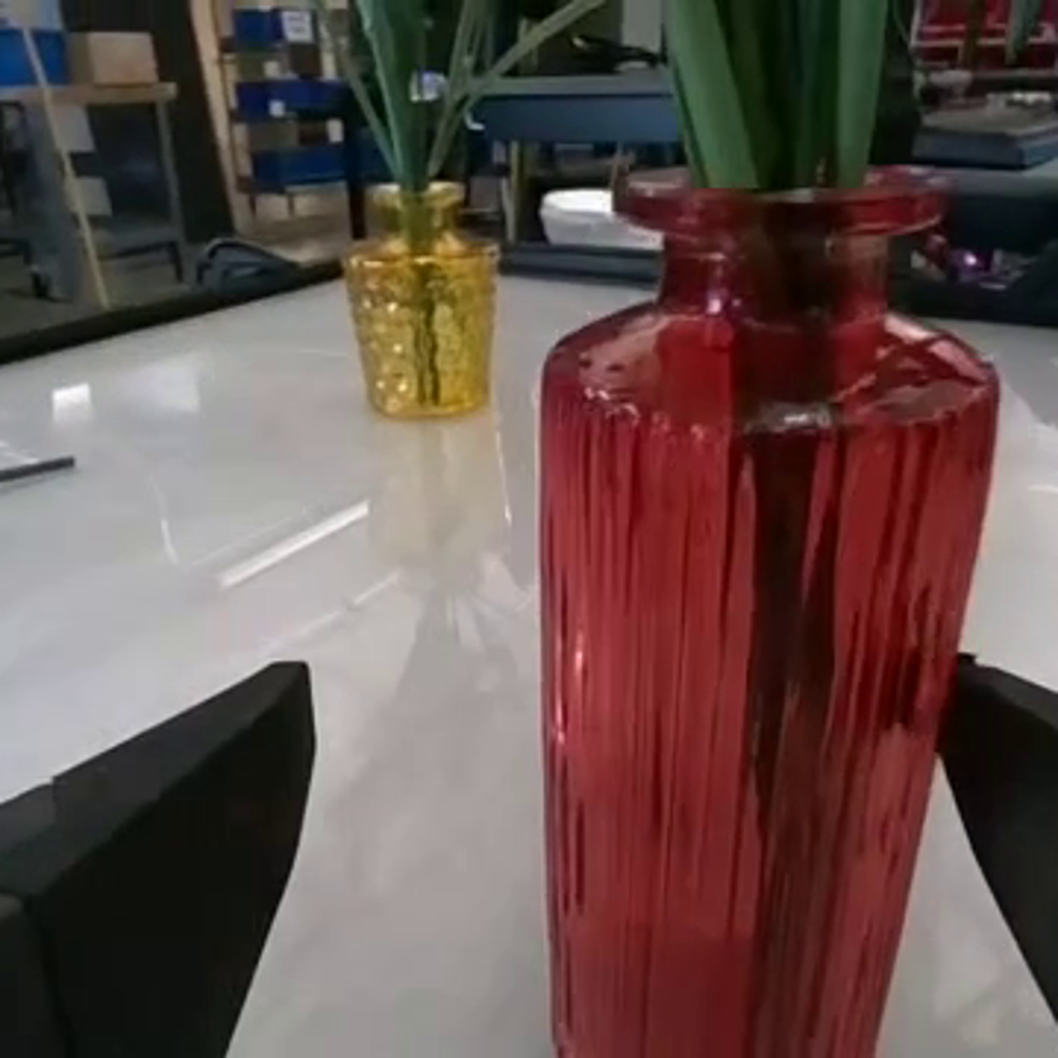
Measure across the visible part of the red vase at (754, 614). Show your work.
Actual size ≈ 4.2 cm
Edge pixels: (545, 614), (962, 614)
Size in the image = 962 - 545 = 417 px
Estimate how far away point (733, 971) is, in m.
0.102
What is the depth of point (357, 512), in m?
0.353
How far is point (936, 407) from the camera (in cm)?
8.4
